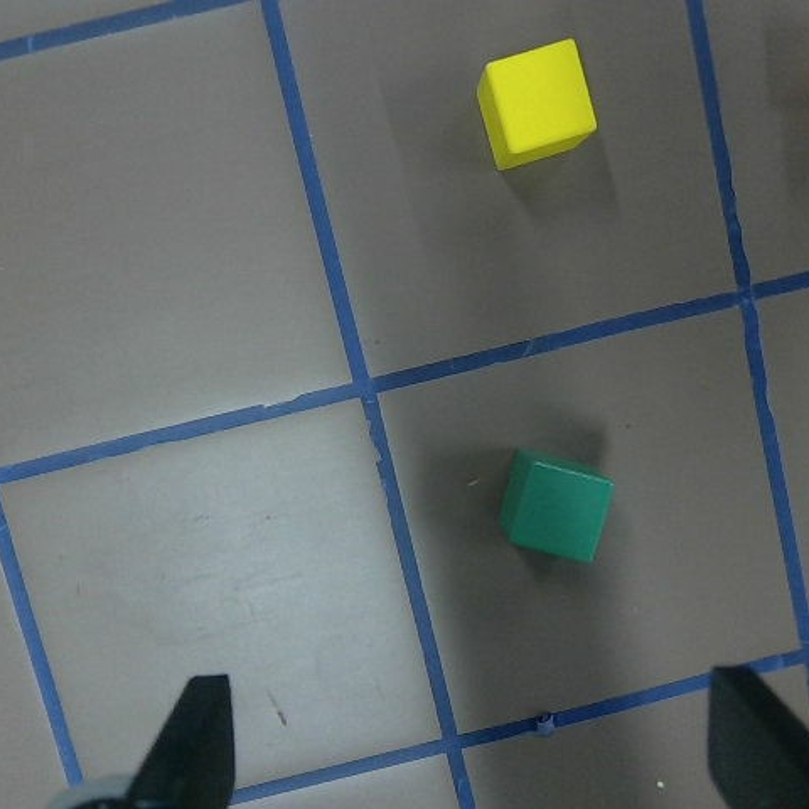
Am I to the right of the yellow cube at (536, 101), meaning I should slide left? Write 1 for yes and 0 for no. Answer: 0
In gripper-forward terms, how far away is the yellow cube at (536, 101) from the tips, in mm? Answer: 281 millimeters
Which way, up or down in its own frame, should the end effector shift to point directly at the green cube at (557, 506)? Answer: down
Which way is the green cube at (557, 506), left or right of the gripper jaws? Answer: right
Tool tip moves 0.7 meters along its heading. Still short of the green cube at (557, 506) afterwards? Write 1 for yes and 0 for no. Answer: 0
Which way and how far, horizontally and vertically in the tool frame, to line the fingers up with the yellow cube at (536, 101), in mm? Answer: 56 millimeters to the right, 190 millimeters up
